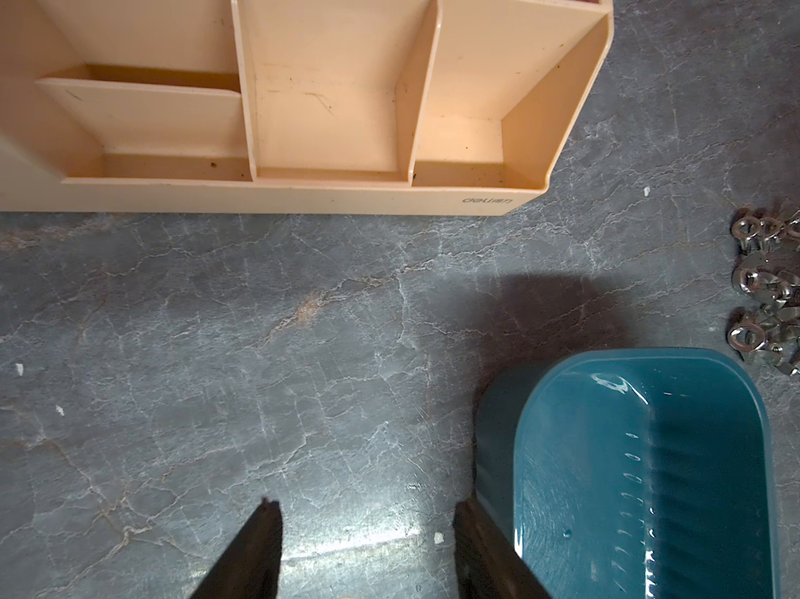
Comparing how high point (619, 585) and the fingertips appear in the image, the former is lower.
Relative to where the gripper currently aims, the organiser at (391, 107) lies 1.3cm to the right and 9.5cm up.
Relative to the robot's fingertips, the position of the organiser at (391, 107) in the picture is higher.
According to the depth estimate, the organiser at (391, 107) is 20.1cm from the camera.
